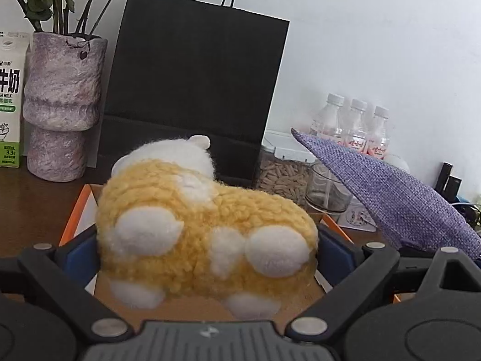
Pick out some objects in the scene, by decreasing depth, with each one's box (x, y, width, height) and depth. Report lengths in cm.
clear plastic bottle: [366, 106, 24, 53], 66.3 cm
clear plastic bottle: [344, 98, 23, 54], 64.8 cm
clear plastic bottle: [310, 94, 34, 48], 63.5 cm
glass jar: [305, 162, 48, 52], 57.0 cm
gray stone vase: [23, 32, 84, 150], 47.7 cm

